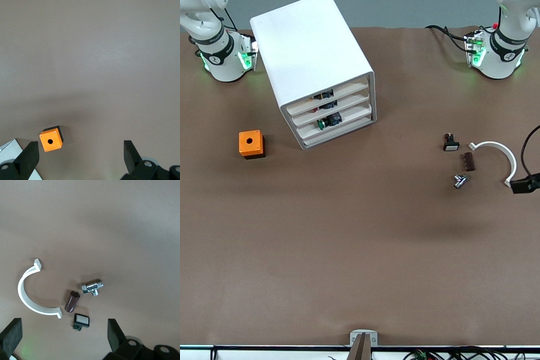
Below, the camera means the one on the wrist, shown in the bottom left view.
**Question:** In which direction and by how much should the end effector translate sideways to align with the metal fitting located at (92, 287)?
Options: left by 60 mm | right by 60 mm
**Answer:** right by 60 mm

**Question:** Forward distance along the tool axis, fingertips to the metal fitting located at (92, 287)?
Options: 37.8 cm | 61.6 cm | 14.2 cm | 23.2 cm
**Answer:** 23.2 cm

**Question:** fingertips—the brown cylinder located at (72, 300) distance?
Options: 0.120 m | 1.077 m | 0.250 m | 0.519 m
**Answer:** 0.250 m

